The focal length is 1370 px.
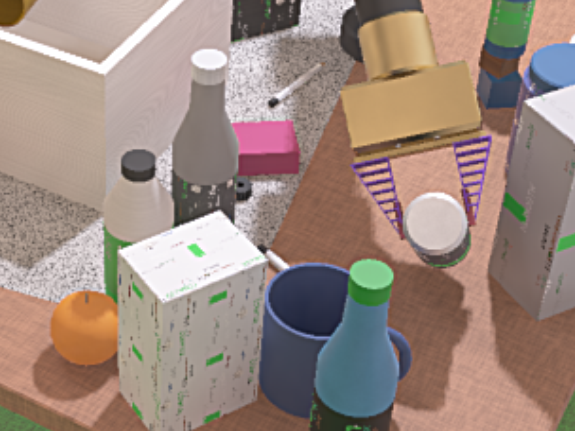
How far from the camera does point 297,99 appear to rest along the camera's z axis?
60.23 inches

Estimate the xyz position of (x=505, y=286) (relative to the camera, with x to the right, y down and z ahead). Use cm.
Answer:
(20.0, 6.5, 132.0)

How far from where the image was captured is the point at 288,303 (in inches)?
47.56

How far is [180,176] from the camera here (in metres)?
1.23

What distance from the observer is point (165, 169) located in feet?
4.66

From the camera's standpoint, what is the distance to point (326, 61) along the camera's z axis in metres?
1.58

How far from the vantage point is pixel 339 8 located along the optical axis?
167.6 centimetres

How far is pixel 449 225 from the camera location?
3.887 ft

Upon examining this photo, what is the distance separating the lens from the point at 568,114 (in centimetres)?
119.9

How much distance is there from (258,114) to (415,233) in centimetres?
36.6

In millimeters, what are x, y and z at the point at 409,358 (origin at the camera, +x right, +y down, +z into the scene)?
(98, 117, 1163)

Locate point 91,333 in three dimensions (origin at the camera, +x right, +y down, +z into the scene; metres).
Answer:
(-0.166, 0.101, 1.169)

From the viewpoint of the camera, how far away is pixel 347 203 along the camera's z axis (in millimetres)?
1402
